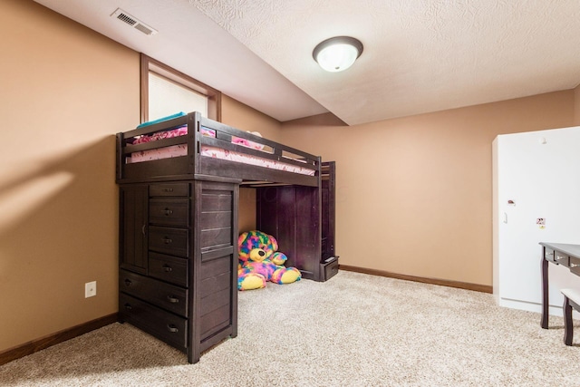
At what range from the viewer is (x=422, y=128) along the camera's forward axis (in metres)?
3.19

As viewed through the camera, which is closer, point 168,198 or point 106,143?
point 168,198

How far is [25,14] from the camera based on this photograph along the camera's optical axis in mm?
1693

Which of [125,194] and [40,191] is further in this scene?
[125,194]

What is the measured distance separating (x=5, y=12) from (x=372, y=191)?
3.69 metres

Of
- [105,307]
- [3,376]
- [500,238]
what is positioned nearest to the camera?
[3,376]

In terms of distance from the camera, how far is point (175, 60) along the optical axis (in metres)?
2.41

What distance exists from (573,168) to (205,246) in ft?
10.2

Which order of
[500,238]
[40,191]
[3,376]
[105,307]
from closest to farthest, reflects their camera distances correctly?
[3,376]
[40,191]
[105,307]
[500,238]

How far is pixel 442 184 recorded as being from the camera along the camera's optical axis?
3068mm

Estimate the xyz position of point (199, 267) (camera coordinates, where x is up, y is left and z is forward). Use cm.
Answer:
(-48, 59, 164)

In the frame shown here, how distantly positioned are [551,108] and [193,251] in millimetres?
3646

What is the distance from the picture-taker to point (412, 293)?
9.14 feet

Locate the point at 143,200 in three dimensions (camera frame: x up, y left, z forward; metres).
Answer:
(-0.06, 1.13, 1.96)

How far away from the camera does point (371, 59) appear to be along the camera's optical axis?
79.0 inches

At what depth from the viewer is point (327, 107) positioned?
299 cm

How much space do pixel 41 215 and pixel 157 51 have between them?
1608 millimetres

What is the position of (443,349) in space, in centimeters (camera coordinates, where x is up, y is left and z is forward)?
(-107, -105, 173)

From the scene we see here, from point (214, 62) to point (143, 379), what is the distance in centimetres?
255

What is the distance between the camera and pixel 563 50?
1849 mm

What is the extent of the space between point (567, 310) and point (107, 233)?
349 centimetres

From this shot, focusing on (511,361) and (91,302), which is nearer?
(511,361)

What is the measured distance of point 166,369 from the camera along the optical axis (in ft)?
4.98
